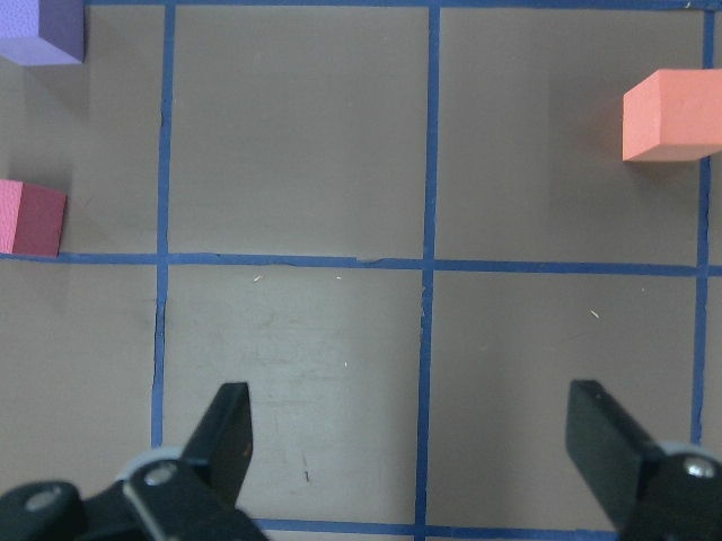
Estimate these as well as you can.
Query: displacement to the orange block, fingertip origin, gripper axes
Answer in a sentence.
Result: Measured from the fingertips in the gripper frame, the orange block lies 21.4 centimeters to the right, 10.8 centimeters up and 27.5 centimeters forward.
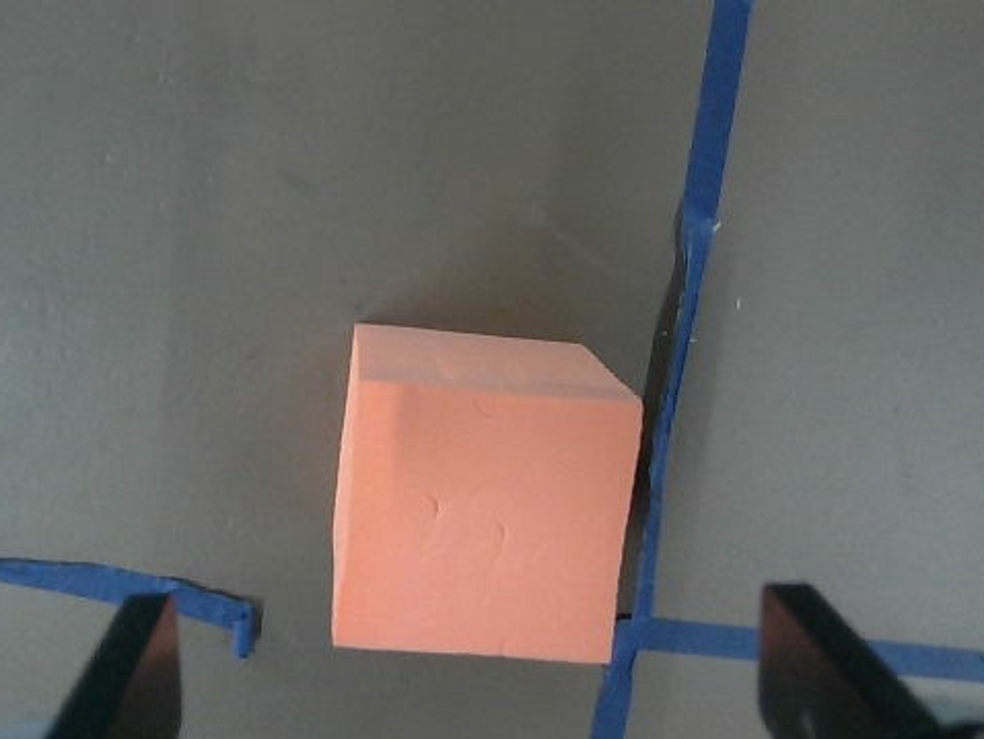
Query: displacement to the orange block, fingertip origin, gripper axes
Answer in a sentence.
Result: Measured from the fingertips in the gripper frame, the orange block lies 0.8 centimeters to the right, 1.6 centimeters up and 4.0 centimeters forward.
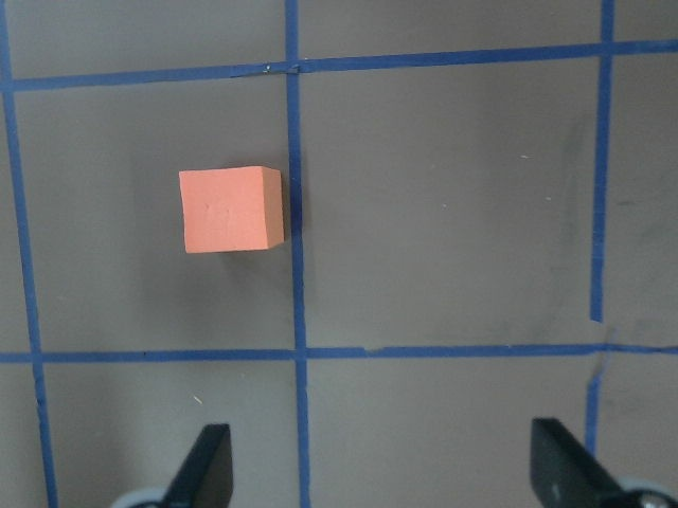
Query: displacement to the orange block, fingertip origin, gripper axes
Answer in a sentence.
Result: Measured from the fingertips in the gripper frame, the orange block lies 9.1 centimeters to the left, 7.3 centimeters up and 19.4 centimeters forward.
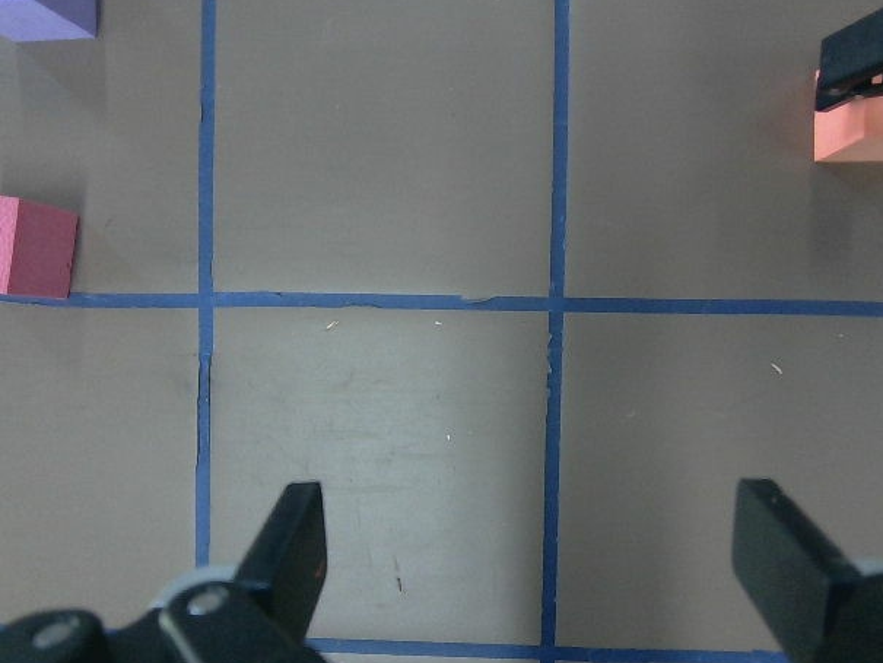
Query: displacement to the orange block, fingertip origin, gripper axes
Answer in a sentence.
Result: Measured from the fingertips in the gripper frame, the orange block lies 21.0 centimeters to the right, 10.4 centimeters up and 26.0 centimeters forward.
